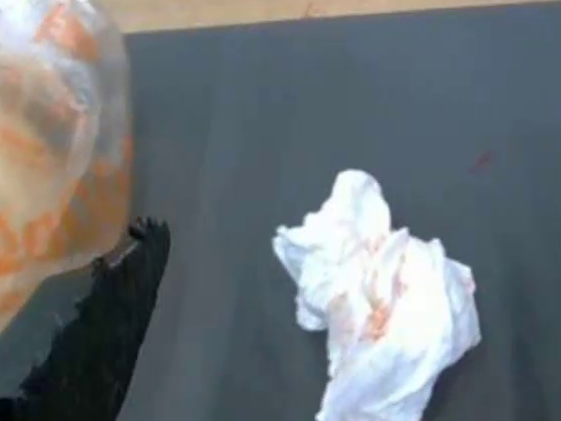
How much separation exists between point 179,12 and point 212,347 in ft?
0.458

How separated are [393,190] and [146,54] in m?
0.116

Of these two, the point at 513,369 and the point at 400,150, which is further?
the point at 400,150

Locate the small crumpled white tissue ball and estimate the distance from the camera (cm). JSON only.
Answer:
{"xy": [377, 312], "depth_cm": 11.1}

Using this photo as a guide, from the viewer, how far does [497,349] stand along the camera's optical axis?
0.125 meters

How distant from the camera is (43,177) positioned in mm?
129

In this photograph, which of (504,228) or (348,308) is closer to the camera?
(348,308)

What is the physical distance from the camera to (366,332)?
0.110 metres

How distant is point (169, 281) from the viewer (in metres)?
0.152

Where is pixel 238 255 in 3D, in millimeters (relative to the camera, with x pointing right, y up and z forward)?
(-12, -11, 153)

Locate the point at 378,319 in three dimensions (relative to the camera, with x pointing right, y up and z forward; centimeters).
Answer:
(2.3, -1.9, 11.1)

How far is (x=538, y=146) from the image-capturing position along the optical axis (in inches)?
6.21

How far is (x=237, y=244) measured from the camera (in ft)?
0.510

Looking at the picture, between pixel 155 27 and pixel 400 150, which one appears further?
pixel 155 27

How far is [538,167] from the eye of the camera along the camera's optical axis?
0.503ft

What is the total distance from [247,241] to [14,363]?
8.1 cm

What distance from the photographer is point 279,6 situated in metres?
0.225

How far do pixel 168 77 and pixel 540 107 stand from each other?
5.58 inches
